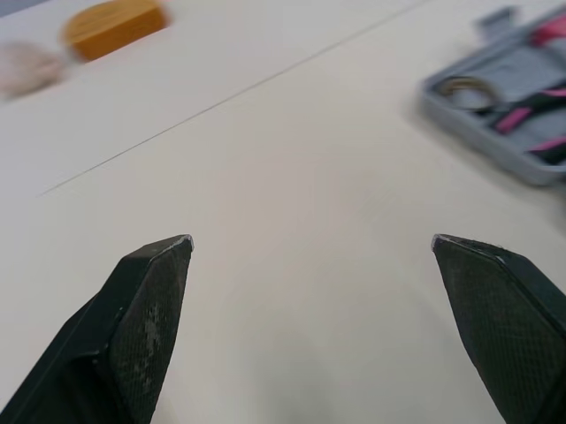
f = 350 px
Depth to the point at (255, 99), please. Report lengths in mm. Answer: Around 322 mm.
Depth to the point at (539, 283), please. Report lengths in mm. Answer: Around 66 mm.
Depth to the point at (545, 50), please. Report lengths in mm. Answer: Around 289 mm.
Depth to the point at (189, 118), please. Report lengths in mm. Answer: Around 317 mm.
